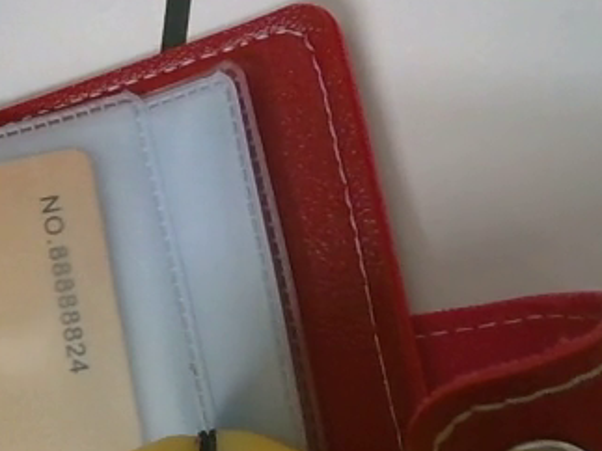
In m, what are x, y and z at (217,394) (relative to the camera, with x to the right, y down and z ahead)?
(-0.011, 0.022, 0.095)

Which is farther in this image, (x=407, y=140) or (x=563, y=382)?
(x=407, y=140)

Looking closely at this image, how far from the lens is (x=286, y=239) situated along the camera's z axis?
0.095 metres

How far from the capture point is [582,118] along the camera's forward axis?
8.9 centimetres

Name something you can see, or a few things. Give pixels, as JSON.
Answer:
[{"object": "clear pocket leaf", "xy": [224, 289]}]

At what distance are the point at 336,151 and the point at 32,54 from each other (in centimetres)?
5.3

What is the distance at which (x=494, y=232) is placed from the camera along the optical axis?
0.091 m

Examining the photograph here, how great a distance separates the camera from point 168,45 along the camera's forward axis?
0.104 meters

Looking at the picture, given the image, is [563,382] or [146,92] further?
[146,92]

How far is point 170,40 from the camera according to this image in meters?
0.104

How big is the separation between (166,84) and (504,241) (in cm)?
4.8

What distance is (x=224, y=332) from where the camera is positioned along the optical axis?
0.096 metres

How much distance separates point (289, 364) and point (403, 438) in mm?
16

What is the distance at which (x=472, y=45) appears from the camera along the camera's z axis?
9.2cm

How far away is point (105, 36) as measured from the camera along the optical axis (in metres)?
0.107

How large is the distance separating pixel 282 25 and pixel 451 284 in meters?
0.039

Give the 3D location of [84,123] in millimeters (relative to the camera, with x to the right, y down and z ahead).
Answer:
(-30, -14, 98)
